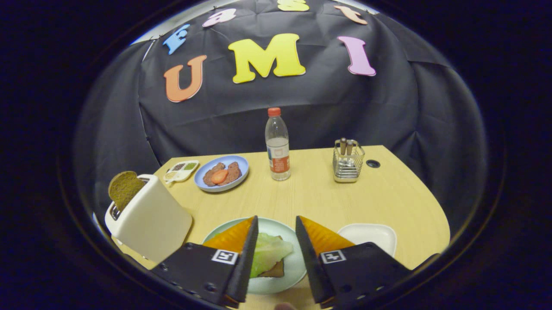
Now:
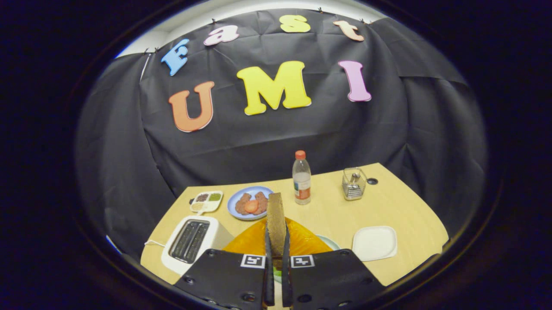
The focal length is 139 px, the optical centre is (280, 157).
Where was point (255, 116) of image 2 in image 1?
[243, 84]
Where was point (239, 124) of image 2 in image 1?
[227, 92]
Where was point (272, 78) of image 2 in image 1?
[264, 48]
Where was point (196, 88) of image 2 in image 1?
[189, 62]
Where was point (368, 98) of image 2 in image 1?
[372, 73]
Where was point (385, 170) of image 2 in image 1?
[389, 154]
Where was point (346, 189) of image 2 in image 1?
[336, 167]
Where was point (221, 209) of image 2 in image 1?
[190, 179]
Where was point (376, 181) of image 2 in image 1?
[377, 165]
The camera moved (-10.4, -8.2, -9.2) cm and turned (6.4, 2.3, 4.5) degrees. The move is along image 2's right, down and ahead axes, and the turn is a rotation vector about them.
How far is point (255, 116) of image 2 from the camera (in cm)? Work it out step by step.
Match in image 1: (243, 84)
Lens distortion: too large to triangulate
Depth by eye ≈ 70.7 cm
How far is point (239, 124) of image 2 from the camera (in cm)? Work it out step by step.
Match in image 1: (227, 92)
Lens distortion: too large to triangulate
Depth by eye ≈ 71.5 cm
